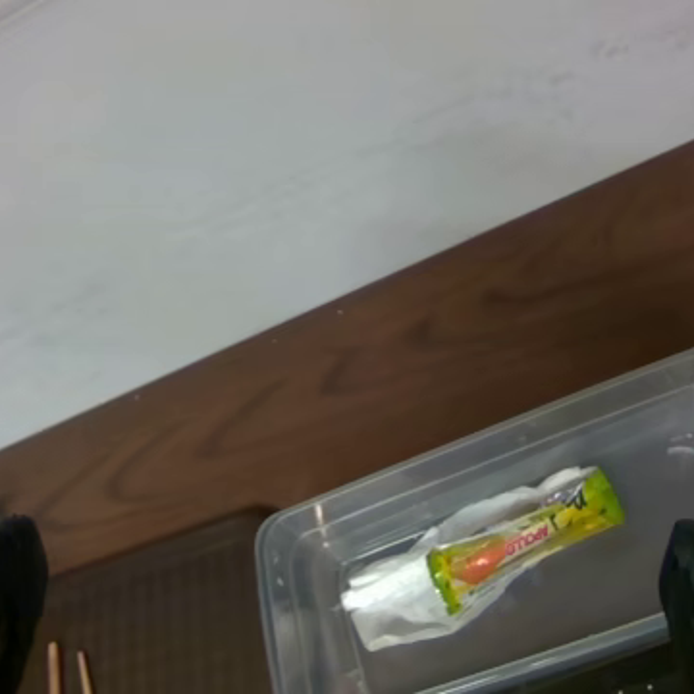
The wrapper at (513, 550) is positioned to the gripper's right.
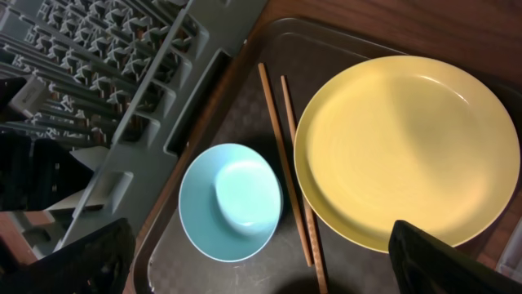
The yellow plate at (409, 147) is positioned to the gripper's right.
